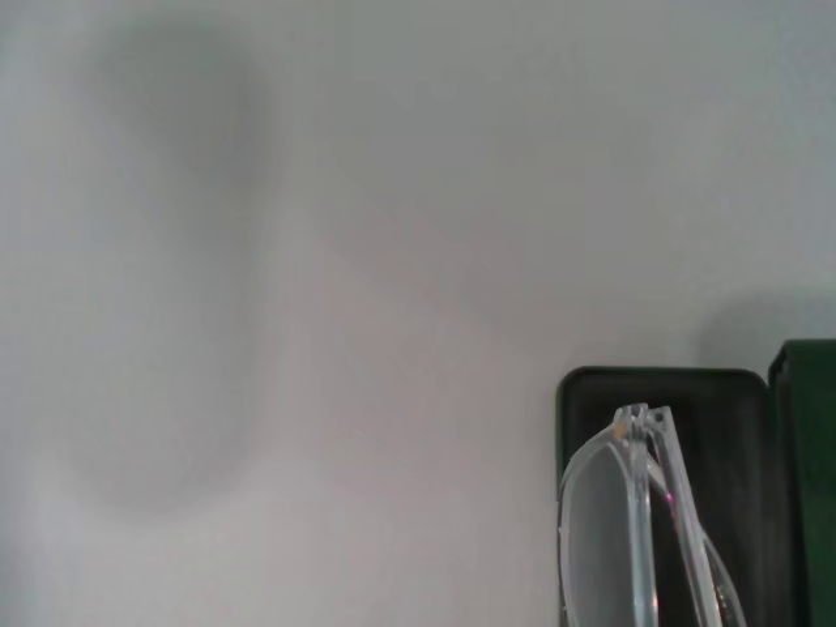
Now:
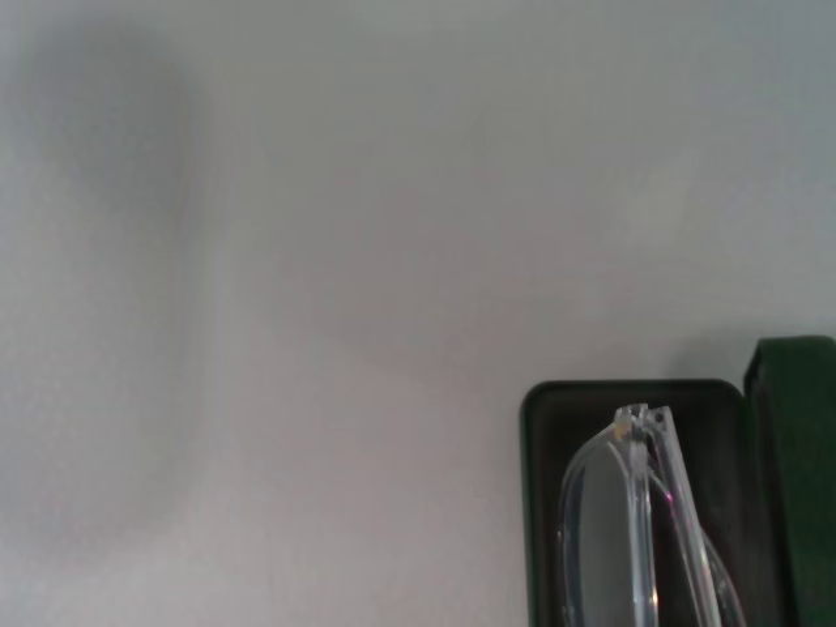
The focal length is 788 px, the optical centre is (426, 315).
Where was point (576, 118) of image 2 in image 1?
[619, 114]
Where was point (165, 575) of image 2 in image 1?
[228, 530]
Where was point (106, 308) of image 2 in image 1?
[175, 285]
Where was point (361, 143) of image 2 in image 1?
[413, 133]
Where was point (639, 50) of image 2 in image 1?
[683, 49]
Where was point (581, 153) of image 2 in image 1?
[623, 148]
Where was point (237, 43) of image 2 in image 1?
[297, 34]
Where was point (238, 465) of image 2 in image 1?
[295, 433]
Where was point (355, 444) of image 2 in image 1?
[402, 418]
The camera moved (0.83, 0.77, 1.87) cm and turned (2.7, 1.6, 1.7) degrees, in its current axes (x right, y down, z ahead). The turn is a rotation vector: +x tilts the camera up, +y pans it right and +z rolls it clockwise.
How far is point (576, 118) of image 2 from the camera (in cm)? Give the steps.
Same point in image 1: (619, 114)
Lens distortion: small
Without the rotation = (619, 114) rotated by (-2.7, -1.6, -1.7) degrees = (588, 149)
Parallax in y = 149 - 118 = 31 px
Pixels from centre = 149 - 315 = -166 px
Depth = (focal length * move down - pixels from centre * move ahead) / parallax = (788 * 0.77 - (-166) * 1.87) / 31 = (606.76 - (-310.42)) / 31 = 917.18 / 31 = 29.6 cm
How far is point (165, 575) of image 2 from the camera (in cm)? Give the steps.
Same point in image 1: (228, 530)
Lens distortion: small
Without the rotation = (228, 530) rotated by (-2.7, -1.6, -1.7) degrees = (209, 578)
Parallax in x = 209 - 165 = 44 px
Pixels from centre = 209 - 426 = -217 px
Depth = (focal length * move right - pixels from centre * move ahead) / parallax = (788 * 0.83 - (-217) * 1.87) / 44 = (654.04 - (-405.79)) / 44 = 1059.83 / 44 = 24.1 cm
